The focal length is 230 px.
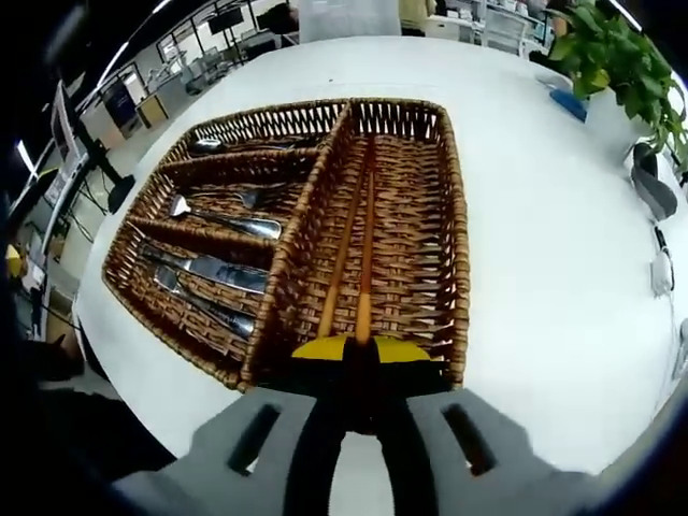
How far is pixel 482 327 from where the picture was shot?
0.127 m

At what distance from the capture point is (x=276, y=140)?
9.64 inches

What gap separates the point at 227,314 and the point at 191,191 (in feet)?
0.582

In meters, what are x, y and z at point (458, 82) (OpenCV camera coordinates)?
(0.198, -0.304, 0.325)

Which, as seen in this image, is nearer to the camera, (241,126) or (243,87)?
(241,126)

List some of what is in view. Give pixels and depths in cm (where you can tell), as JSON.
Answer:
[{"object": "potted green plant", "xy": [613, 54]}, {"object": "brown wicker tray", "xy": [457, 247], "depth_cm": 10.7}, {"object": "table", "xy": [559, 269]}]

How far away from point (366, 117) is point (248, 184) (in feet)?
0.452

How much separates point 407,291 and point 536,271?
0.111 m

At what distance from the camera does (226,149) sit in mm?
260

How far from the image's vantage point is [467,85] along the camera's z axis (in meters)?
0.315

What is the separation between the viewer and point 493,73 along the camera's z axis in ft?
1.216

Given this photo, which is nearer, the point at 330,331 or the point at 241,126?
the point at 330,331

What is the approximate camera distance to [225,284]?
159mm

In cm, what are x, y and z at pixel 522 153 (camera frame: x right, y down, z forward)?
(20.5, -10.7, 20.7)

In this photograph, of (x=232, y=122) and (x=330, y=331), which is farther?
(x=232, y=122)

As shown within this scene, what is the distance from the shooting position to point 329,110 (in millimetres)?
208

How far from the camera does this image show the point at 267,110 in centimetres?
21.7

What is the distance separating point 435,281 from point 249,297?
0.440 feet
